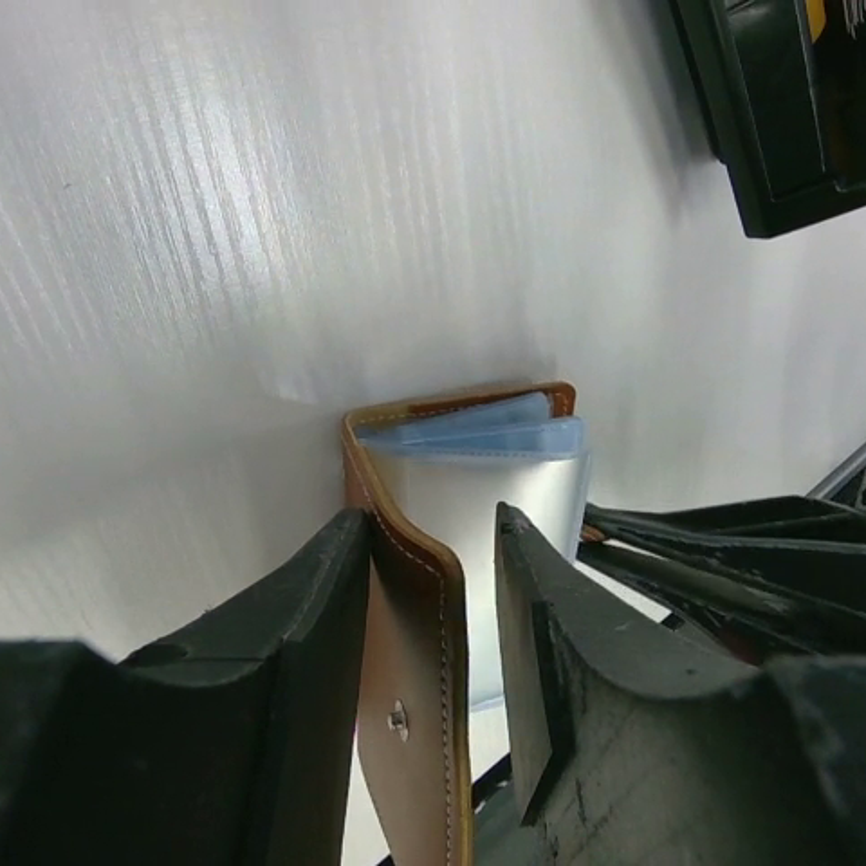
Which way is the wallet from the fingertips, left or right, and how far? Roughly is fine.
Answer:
left 2 millimetres
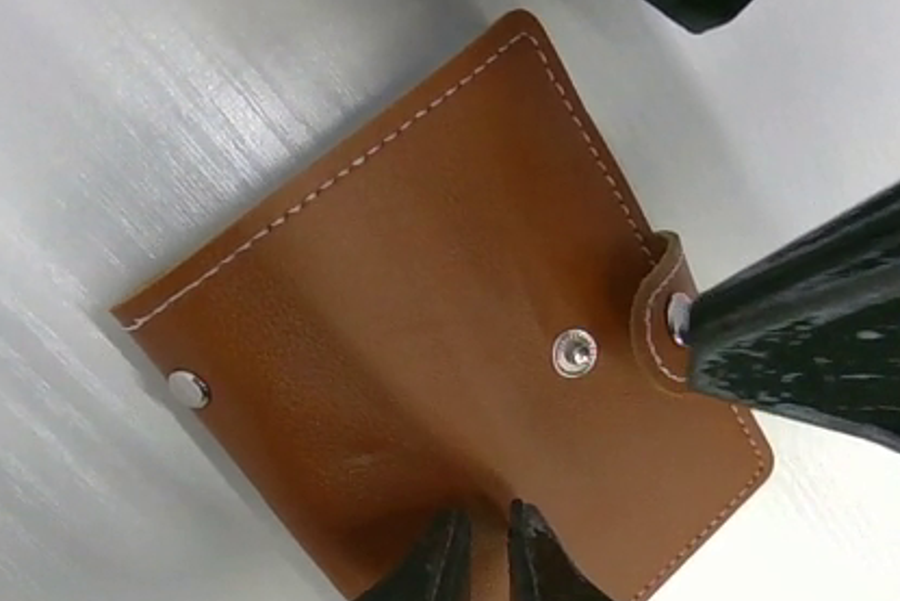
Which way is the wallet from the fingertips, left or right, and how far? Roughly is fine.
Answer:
left 10 millimetres
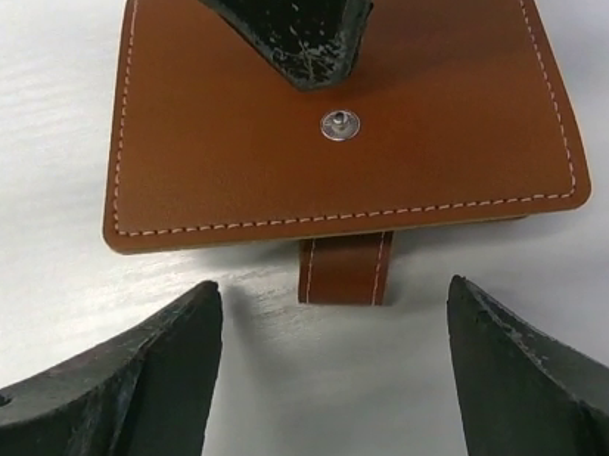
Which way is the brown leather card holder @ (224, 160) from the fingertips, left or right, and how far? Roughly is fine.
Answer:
left 24 millimetres
